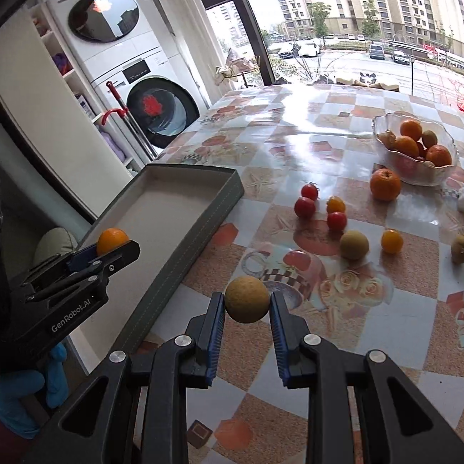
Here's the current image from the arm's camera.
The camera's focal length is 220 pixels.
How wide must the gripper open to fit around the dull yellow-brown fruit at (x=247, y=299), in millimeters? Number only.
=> 24
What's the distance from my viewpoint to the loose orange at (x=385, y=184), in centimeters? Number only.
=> 18.8
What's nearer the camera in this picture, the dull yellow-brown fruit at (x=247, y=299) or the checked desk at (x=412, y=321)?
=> dull yellow-brown fruit
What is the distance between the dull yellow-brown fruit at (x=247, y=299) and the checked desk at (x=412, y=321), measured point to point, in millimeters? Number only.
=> 145
